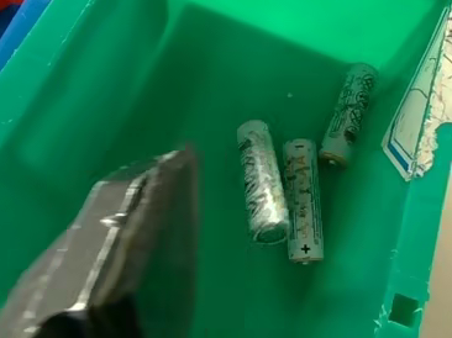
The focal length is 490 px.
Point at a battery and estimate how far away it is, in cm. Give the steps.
Pixel: (266, 204)
Opposite edges: (255, 120), (271, 243)
Size in the image = sqrt((271 - 255)**2 + (243 - 120)**2) = 124 px
Actual size ~ 5.1 cm
Depth = focal length * actual size / size in the image = 490 * 5.1 / 124 = 20.2 cm
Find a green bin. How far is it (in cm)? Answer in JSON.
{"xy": [222, 3], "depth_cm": 23.3}
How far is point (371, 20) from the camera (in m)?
0.215
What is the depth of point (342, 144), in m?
0.211
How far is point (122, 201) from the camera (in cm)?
7.0
